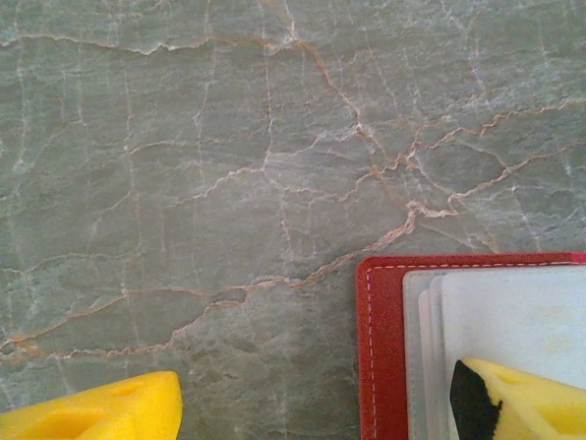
Q1. What's the along-axis gap between the gripper tips and the red bi-fold card holder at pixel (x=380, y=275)? In meters, please.
A1. approximately 0.025 metres

Q2. How far must the arm move sideways so the gripper is aligned with the red bi-fold card holder? In meters, please.
A2. right: 0.018 metres

Q3. To line the tool tip up with the red bi-fold card holder, do you move up or down in the image?
A3. up

